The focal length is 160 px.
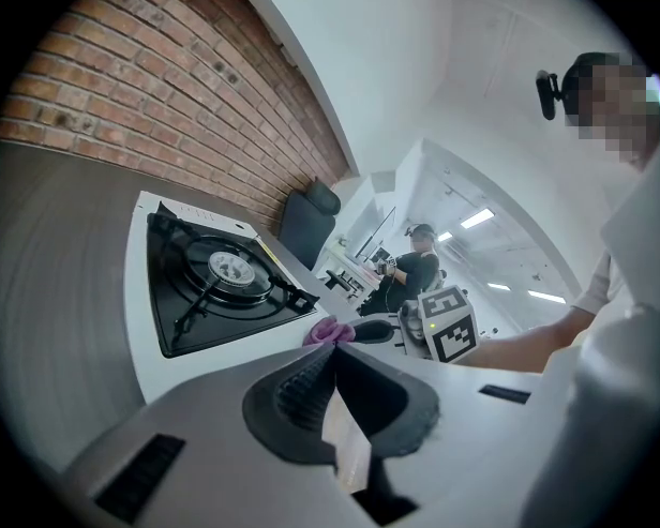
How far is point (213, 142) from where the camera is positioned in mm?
466

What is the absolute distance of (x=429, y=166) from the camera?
2532 millimetres

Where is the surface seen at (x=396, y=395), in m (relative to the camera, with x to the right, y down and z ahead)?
(0.027, 0.054, 0.052)

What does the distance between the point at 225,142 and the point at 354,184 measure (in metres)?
1.01

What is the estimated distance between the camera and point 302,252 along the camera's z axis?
1.16 metres

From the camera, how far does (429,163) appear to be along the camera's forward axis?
2455 mm

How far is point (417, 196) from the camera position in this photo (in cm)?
379.1

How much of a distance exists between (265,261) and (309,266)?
99.0 cm

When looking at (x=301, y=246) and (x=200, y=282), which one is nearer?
(x=200, y=282)

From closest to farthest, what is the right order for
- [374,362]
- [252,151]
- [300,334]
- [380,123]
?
1. [374,362]
2. [300,334]
3. [252,151]
4. [380,123]

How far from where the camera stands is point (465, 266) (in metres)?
4.16

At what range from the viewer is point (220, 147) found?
49.8 centimetres

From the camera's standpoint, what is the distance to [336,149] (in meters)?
1.02

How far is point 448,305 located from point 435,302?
0.84 inches

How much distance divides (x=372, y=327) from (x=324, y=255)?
1.28m

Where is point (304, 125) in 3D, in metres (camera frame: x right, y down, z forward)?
(-0.137, -0.744, 0.710)

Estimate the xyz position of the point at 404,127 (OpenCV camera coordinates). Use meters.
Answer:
(0.674, -1.243, 1.136)

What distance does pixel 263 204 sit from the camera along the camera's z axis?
0.89 meters

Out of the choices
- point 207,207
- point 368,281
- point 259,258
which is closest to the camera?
point 259,258

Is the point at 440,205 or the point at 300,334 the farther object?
the point at 440,205

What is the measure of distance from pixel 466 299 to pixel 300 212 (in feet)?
3.22

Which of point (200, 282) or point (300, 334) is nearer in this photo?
point (200, 282)

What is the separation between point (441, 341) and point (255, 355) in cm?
19.3
